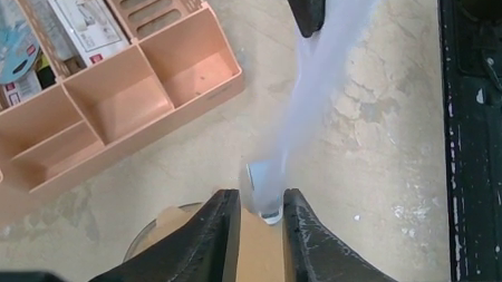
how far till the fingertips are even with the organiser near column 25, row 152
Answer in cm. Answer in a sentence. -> Looking down the gripper's axis, the fingertips are behind the organiser by 18 cm.
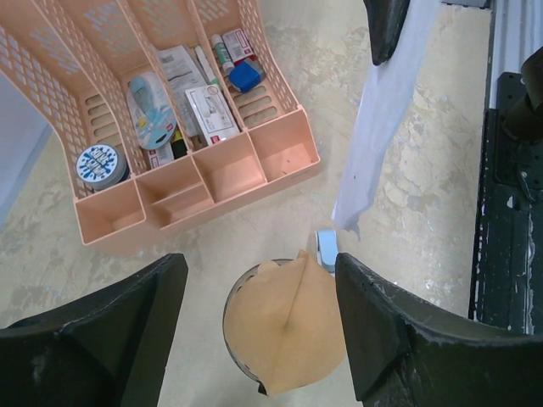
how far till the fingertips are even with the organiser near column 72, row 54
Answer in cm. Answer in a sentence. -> Looking down the gripper's axis, the fingertips are behind the organiser by 33 cm.
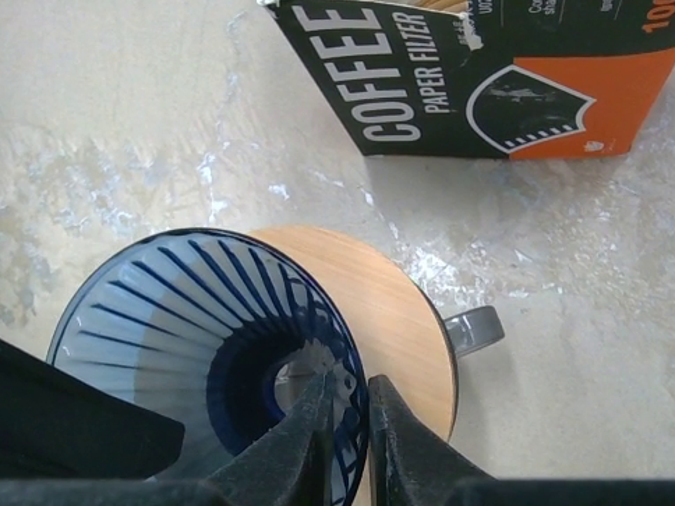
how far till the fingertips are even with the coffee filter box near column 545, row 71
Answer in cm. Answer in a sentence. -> Looking down the gripper's axis, the fingertips are behind the coffee filter box by 11 cm.
